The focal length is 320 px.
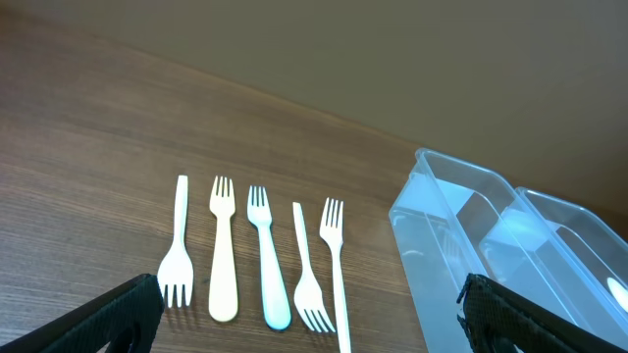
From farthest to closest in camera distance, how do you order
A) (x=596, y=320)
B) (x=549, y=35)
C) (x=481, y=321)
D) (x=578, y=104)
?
(x=578, y=104), (x=549, y=35), (x=596, y=320), (x=481, y=321)

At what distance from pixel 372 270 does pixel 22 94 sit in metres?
0.436

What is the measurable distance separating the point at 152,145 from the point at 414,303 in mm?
337

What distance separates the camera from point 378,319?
0.960 ft

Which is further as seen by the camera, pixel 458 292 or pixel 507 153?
pixel 507 153

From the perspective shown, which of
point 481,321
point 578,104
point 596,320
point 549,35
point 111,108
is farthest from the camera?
point 578,104

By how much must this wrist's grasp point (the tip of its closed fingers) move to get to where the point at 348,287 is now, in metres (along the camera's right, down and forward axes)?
(0.034, 0.073, 0.214)

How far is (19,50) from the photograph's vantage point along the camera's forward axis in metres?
0.418

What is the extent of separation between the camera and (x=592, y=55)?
1.790 ft

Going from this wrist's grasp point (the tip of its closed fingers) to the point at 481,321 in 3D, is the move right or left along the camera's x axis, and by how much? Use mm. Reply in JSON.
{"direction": "right", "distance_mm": 46}

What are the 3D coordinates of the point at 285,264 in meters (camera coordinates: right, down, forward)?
(-0.029, 0.083, 0.304)

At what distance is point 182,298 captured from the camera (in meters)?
0.244

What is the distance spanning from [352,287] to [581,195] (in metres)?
0.733

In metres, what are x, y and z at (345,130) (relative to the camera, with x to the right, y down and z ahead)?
(0.056, -0.085, 0.580)

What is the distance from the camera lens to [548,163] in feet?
2.249

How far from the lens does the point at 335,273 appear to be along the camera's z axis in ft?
1.032

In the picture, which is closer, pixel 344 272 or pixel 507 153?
pixel 344 272

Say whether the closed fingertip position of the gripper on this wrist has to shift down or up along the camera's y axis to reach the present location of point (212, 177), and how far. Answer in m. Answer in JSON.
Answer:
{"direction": "up", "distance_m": 0.033}

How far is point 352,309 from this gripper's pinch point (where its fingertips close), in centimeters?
21.8

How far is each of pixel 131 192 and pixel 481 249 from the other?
1.386 feet

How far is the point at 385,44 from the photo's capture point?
0.537 m

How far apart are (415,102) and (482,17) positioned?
16.9cm

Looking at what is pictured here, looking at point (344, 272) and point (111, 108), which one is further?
point (111, 108)

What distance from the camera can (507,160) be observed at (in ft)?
2.234

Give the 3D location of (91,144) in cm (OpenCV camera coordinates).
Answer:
(-23.7, -3.5, 33.5)

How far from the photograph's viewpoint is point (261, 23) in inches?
20.36

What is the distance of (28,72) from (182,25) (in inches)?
8.71
